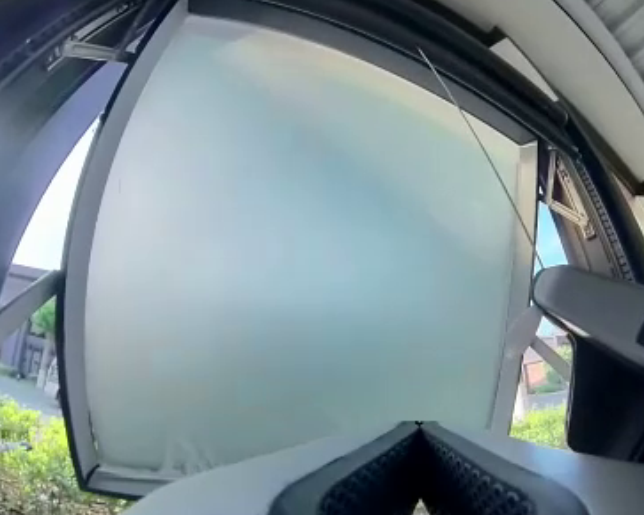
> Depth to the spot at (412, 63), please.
43.4 centimetres
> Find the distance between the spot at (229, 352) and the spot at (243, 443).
13.9 centimetres
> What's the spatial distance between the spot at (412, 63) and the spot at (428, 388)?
60.8 centimetres
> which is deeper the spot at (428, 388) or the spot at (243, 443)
The spot at (428, 388)
